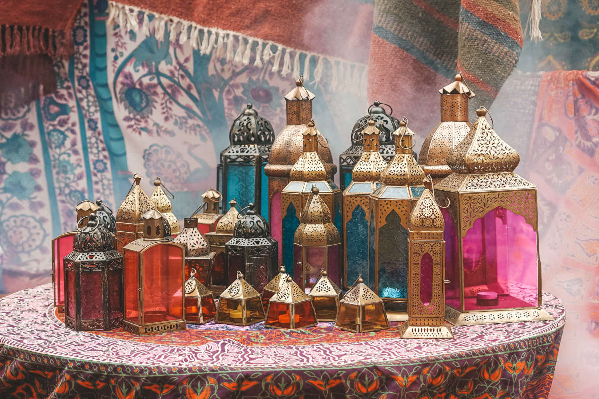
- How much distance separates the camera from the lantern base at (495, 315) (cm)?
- about 174.9 centimeters
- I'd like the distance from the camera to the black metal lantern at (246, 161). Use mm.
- about 2106 millimeters
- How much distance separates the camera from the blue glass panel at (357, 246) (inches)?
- about 73.1 inches
